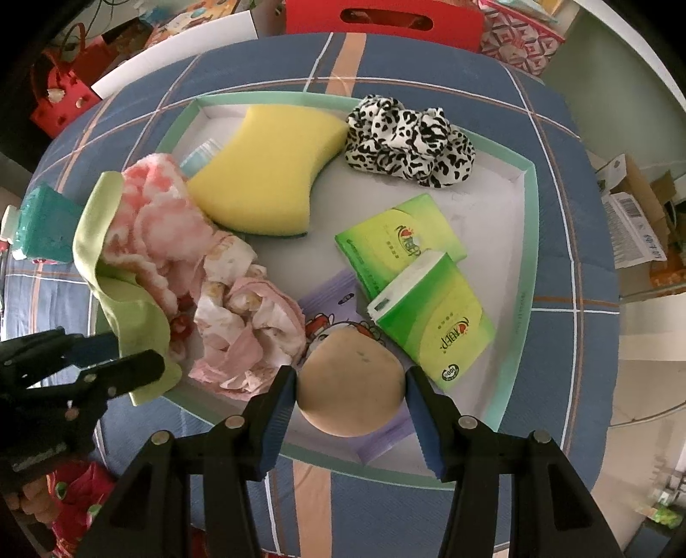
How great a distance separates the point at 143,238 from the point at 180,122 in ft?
0.436

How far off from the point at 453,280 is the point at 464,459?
83 mm

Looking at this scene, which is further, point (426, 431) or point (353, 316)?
point (353, 316)

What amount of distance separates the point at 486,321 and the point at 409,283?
5.3 cm

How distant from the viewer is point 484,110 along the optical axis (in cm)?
17.9

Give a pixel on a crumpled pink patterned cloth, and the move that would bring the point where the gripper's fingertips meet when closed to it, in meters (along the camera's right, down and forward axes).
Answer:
(244, 335), offset (-0.051, -0.021, -0.008)

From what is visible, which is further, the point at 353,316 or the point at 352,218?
the point at 352,218

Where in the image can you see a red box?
(386, 17)

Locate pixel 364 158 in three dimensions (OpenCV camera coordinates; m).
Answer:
(0.011, -0.093, 0.151)

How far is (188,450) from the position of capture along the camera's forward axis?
64 millimetres

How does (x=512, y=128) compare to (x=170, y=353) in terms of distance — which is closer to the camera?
(x=170, y=353)

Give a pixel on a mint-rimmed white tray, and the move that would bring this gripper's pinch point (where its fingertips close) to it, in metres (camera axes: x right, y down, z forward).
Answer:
(530, 257), offset (0.117, -0.066, 0.010)

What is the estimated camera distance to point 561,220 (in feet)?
0.533

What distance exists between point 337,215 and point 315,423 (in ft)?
0.411

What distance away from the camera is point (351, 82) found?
0.610ft

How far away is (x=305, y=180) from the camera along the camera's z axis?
128 mm

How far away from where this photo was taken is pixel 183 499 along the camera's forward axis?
50mm

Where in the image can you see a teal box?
[43,223]

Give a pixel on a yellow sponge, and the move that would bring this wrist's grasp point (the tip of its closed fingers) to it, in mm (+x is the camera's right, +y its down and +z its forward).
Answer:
(266, 180), offset (-45, -103, -3)

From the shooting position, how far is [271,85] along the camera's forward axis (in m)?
0.189

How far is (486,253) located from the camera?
0.161 metres

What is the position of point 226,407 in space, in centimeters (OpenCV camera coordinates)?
(-8.0, 6.9, 15.2)

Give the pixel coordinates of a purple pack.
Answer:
(335, 300)
